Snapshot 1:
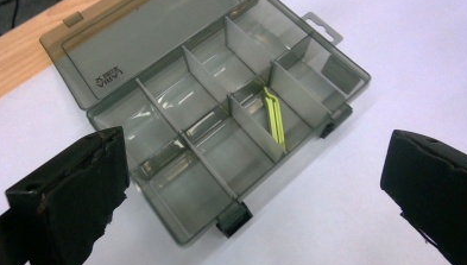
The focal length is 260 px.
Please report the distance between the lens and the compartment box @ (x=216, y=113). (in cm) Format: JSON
{"estimate_cm": 21.3}

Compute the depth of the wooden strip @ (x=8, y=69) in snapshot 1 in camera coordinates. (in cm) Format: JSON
{"estimate_cm": 27.2}

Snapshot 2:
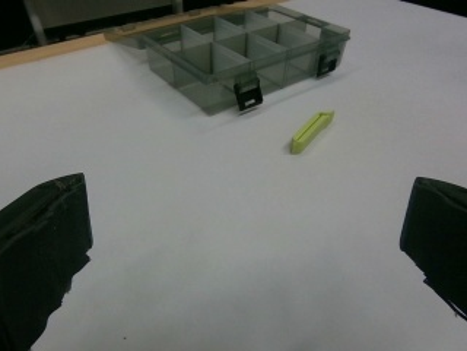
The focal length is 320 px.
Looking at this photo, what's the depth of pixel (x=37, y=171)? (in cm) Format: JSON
{"estimate_cm": 23.6}

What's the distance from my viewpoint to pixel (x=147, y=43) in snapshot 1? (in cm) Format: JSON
{"estimate_cm": 25.7}

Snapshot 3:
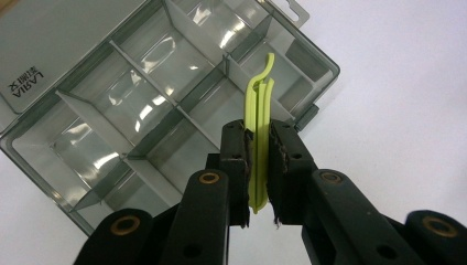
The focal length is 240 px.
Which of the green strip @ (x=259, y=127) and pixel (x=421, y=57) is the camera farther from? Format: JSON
{"estimate": "pixel (x=421, y=57)"}

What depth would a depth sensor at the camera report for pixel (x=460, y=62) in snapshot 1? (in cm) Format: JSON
{"estimate_cm": 25.8}

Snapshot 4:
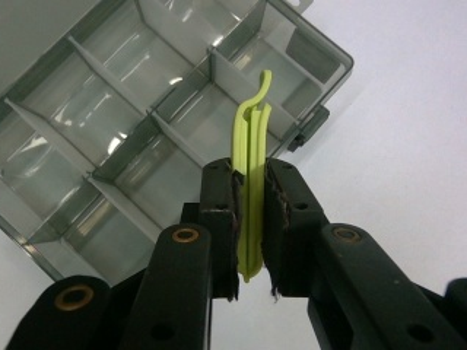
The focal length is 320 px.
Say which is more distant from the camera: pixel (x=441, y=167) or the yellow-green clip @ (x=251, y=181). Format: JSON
{"estimate": "pixel (x=441, y=167)"}

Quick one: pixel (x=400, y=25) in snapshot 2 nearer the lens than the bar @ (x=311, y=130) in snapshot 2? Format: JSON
{"estimate": false}

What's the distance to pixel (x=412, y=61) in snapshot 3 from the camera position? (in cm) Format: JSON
{"estimate_cm": 21.2}

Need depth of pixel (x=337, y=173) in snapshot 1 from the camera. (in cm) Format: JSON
{"estimate_cm": 22.5}

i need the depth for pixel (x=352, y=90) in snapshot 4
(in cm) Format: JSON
{"estimate_cm": 22.0}

